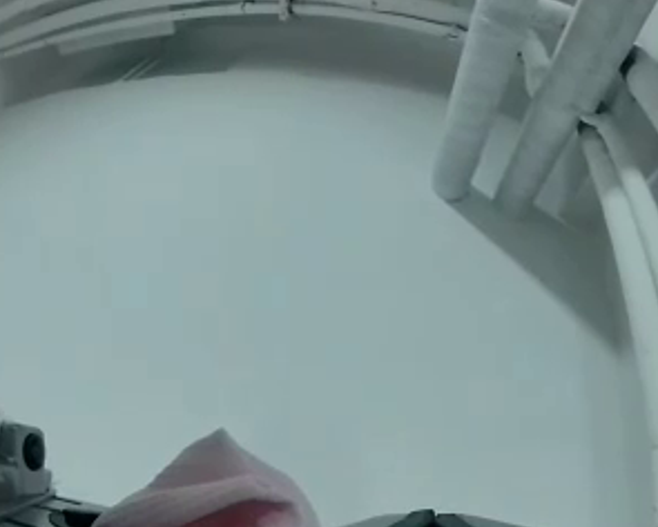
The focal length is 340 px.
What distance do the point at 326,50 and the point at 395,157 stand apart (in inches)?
37.67

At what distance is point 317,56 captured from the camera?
1.611 metres

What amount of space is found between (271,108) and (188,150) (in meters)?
0.342

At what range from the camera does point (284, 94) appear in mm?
1364

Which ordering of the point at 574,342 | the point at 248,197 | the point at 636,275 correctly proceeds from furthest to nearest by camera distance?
the point at 248,197, the point at 574,342, the point at 636,275

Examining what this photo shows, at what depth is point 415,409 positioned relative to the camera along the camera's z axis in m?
0.601

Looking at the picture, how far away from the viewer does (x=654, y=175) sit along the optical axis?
25.52 inches

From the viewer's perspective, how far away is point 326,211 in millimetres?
943

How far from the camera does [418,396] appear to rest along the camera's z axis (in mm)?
616

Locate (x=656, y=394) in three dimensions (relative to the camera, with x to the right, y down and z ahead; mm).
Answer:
(426, 157, 283)

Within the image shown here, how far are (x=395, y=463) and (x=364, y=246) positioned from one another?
20.37 inches

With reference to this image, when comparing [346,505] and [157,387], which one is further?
[157,387]

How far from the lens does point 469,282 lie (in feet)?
2.563

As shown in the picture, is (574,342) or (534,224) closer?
(574,342)

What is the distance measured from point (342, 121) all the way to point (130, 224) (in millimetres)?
749

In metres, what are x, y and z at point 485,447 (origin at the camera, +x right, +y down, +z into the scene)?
(0.290, 0.355, 0.536)

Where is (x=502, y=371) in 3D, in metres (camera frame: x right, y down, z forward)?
(0.369, 0.228, 0.632)

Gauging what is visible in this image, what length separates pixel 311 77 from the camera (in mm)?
1464

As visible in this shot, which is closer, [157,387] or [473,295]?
[157,387]

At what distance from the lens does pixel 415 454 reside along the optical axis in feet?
1.793

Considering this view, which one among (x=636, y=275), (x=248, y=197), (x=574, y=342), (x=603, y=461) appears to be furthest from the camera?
(x=248, y=197)

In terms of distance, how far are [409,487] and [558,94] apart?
0.907 m

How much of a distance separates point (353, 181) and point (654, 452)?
0.960 m
